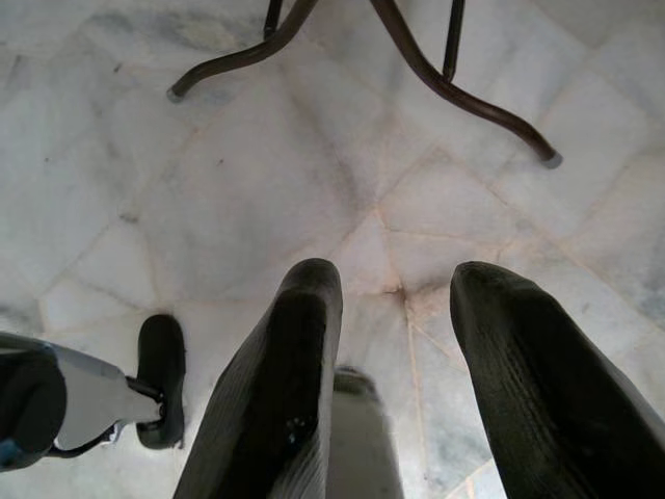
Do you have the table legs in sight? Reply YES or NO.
YES
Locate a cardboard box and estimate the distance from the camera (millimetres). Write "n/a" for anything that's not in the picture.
n/a
